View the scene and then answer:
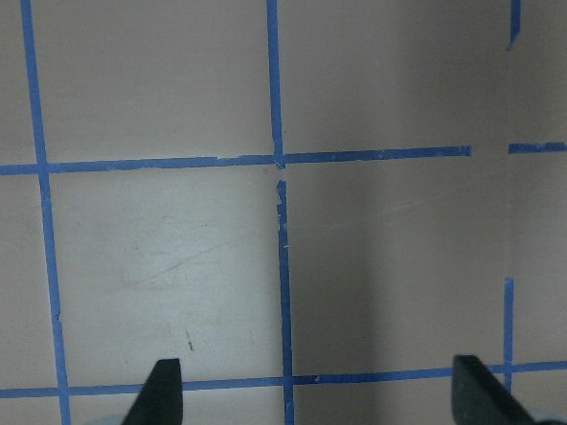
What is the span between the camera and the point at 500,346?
48.7 centimetres

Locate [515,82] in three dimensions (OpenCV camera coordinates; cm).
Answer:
(23.6, -13.2, 45.2)

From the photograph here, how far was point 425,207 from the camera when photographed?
46.4 centimetres

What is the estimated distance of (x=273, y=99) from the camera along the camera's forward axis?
1.461ft

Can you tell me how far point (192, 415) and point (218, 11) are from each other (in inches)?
16.69

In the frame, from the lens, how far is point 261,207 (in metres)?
0.458

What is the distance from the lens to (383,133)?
453 millimetres

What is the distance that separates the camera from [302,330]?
477 millimetres

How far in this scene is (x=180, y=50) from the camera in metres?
0.436

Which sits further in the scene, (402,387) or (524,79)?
(402,387)

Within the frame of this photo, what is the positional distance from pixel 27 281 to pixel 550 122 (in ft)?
1.855

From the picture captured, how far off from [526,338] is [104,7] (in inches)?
21.88

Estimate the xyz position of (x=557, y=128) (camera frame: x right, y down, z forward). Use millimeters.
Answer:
(283, -87, 459)

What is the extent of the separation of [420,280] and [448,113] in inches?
6.95

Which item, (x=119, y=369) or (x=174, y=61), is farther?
(x=119, y=369)

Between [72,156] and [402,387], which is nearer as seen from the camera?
[72,156]

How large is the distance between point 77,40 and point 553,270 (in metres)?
0.544

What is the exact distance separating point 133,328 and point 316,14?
0.373m

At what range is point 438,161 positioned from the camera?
45.9 cm

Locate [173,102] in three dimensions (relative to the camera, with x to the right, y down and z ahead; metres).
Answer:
(-0.110, -0.110, 0.442)

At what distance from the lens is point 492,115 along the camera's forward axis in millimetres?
455
